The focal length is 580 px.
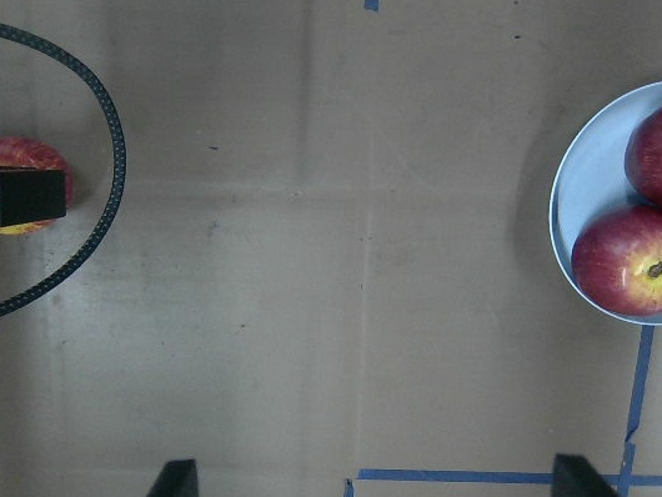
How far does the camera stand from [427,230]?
45.4 centimetres

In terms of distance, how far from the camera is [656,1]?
0.42 m

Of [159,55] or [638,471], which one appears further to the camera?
[638,471]

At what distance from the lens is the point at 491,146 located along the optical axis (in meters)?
0.44

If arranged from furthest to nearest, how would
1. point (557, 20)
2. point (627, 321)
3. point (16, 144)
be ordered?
point (627, 321) > point (557, 20) > point (16, 144)

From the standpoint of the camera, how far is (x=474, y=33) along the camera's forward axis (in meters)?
0.43

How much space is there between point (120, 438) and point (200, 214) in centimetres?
20.4

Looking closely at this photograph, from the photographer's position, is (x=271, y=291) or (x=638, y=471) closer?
(x=271, y=291)

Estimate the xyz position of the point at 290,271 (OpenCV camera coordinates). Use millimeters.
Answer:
(-32, 18, 459)

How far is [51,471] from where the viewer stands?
19.26 inches

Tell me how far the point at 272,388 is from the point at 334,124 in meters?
0.22

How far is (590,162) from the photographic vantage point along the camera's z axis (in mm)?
440

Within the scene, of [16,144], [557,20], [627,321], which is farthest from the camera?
[627,321]

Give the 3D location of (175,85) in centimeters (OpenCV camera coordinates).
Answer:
(-11.6, -12.2, 43.4)

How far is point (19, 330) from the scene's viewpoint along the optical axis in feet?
1.53

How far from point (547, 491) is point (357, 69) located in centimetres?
38.7

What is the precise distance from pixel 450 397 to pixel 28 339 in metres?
0.35

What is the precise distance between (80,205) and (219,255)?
0.371 feet

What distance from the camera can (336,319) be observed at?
0.47 meters

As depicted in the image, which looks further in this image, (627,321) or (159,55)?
(627,321)

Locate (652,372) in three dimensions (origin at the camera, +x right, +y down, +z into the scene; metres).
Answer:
(0.267, 0.103, 0.476)

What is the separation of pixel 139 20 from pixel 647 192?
0.39 meters

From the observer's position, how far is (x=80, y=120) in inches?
17.24
